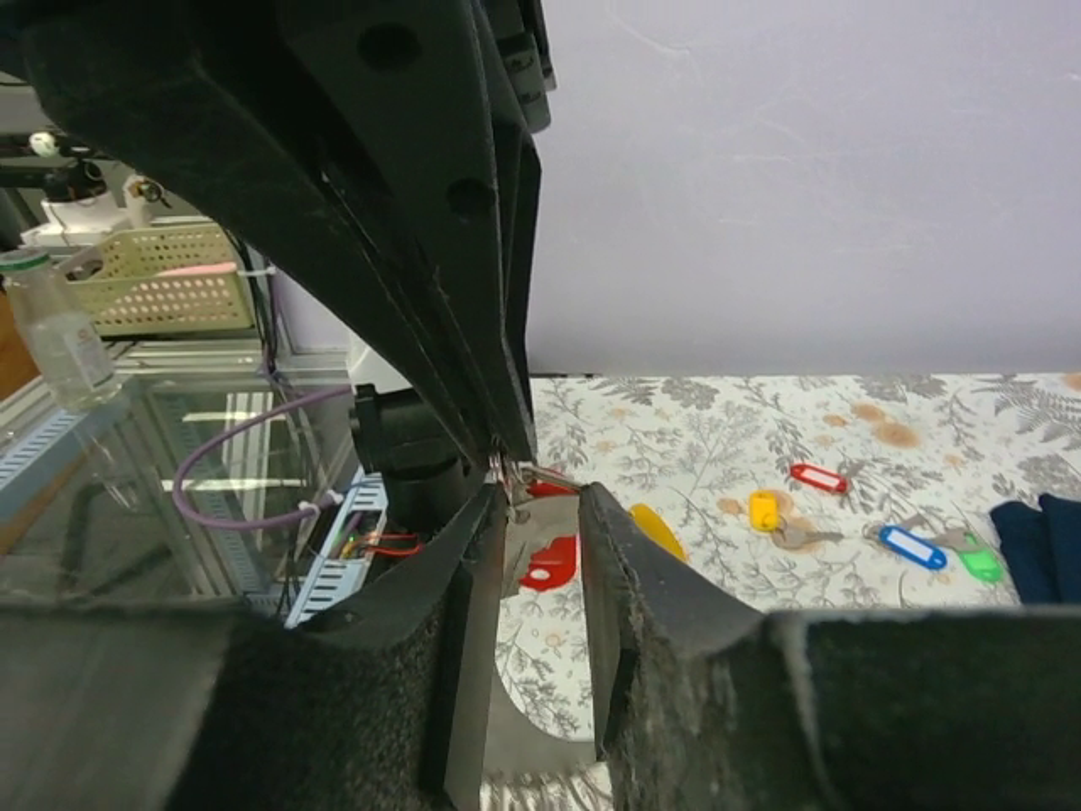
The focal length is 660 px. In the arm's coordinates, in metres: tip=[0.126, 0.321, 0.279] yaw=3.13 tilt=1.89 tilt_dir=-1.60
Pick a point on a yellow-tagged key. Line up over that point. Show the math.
Yellow-tagged key: at (764, 511)
Going straight down, the gripper lands at: (543, 495)
Offset right in the picture ≈ 0.162 m
Offset up in the picture ≈ 0.293 m (as if seen from straight overhead; perspective puts the point's pixel below the landing spot)
Picture right, in the arm's axes = (cos(yaw), sin(yaw)) = (cos(3.13), sin(3.13)) = (-1.000, 0.012)
Picture up, in the arm's axes = (-sin(yaw), cos(yaw)) = (-0.012, -1.000)
Move = offset right × picture right + offset up × picture up = 0.162 × (-1.000, 0.012) + 0.293 × (-0.012, -1.000) = (-0.166, -0.291) m
Target = tip + move = (0.126, 0.321) + (-0.166, -0.291) = (-0.040, 0.030) m
Distance to move = √((-0.166)² + (-0.291)²) = 0.335 m
Lined up to begin with (within 0.02 m)? 0.335 ≥ 0.02, so no
